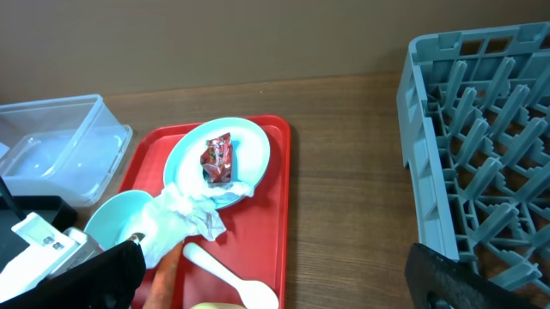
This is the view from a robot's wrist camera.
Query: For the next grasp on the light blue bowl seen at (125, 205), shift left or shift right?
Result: Left.
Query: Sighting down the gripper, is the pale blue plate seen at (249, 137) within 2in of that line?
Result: No
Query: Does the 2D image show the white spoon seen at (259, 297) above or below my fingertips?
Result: In the 2D image, the white spoon seen at (259, 297) is below the fingertips.
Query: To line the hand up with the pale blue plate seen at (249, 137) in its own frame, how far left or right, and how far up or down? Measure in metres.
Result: Move 0.04m to the left and 0.10m down.
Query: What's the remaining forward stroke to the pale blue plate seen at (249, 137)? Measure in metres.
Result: 0.38m ahead.
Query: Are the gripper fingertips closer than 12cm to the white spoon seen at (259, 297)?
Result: No
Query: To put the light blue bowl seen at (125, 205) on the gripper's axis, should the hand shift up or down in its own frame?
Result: Go down.
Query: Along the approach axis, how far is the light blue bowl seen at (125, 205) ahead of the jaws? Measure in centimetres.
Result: 29cm in the pointing direction.
